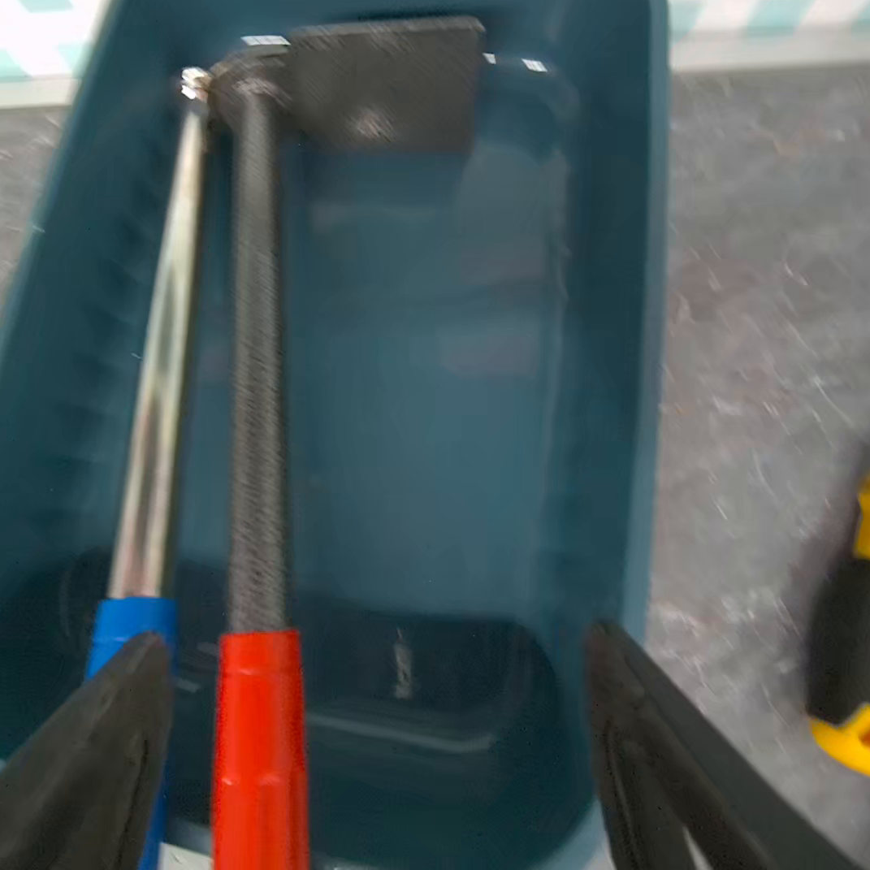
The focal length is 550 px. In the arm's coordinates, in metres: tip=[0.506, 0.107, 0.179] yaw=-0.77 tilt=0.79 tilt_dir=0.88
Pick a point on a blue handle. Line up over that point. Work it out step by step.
Blue handle: pixel (142, 614)
Spot straight below the gripper: (403, 611)
Error right in the image ≈ -0.086 m
Error up in the image ≈ 0.003 m
Image right, in the arm's axes = (cos(yaw), sin(yaw)) = (cos(-0.77), sin(-0.77)) = (0.718, -0.696)
Image up, in the arm's axes = (-sin(yaw), cos(yaw)) = (0.696, 0.718)
Move = error right × image right + error up × image up = -0.086 × (0.718, -0.696) + 0.003 × (0.696, 0.718) = (-0.060, 0.062) m
New position = tip + move = (0.506, 0.107) + (-0.060, 0.062) = (0.446, 0.169) m
Distance to move = √((-0.060)² + 0.062²) = 0.086 m
Lined up before moving (within 0.02 m)? 0.086 ≥ 0.02, so no
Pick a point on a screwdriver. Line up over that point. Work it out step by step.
Screwdriver: pixel (867, 675)
Spot straight below the gripper: (403, 611)
Error right in the image ≈ 0.173 m
Error up in the image ≈ -0.018 m
Image right, in the arm's axes = (cos(yaw), sin(yaw)) = (cos(-0.77), sin(-0.77)) = (0.718, -0.696)
Image up, in the arm's axes = (-sin(yaw), cos(yaw)) = (0.696, 0.718)
Move = error right × image right + error up × image up = 0.173 × (0.718, -0.696) + (-0.018) × (0.696, 0.718) = (0.112, -0.133) m
New position = tip + move = (0.506, 0.107) + (0.112, -0.133) = (0.618, -0.026) m
Distance to move = √(0.112² + (-0.133)²) = 0.174 m
Lined up before moving (within 0.02 m)? 0.174 ≥ 0.02, so no
